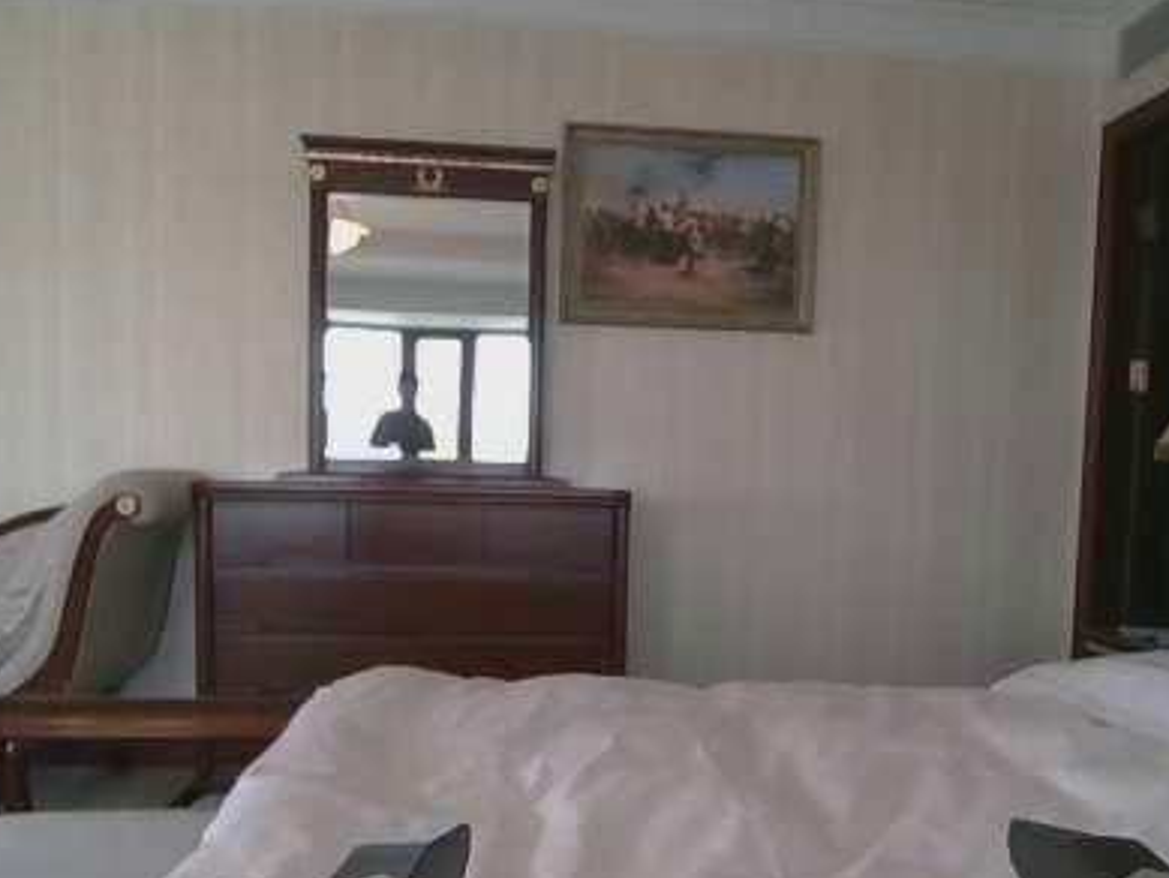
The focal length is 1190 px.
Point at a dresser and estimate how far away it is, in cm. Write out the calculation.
Pixel: (329, 575)
Edge pixels: (196, 590), (625, 577)
Apparent size = √((625 − 196)² + (590 − 577)²) = 429 px
Physical size ≈ 113.8 cm
Depth = focal length × physical size / apparent size = 1190 × 113.8 / 429 = 315.7 cm
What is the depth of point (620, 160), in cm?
364.6
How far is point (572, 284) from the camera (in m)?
3.658
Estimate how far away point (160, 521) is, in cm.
298.5
